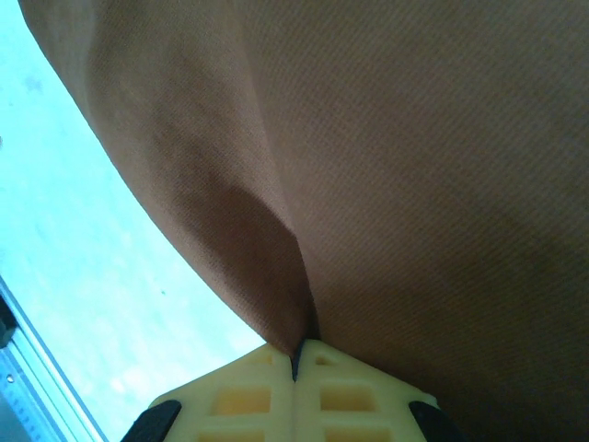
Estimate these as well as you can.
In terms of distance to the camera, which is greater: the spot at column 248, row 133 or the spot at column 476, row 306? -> the spot at column 248, row 133
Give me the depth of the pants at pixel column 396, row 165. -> 7.5 cm
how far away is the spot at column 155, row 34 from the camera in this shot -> 10.6 cm
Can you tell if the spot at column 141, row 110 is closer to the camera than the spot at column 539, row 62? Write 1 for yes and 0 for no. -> 0
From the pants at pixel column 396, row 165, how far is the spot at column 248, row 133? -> 4.2 cm
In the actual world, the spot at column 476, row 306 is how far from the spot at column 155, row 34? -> 11.2 cm
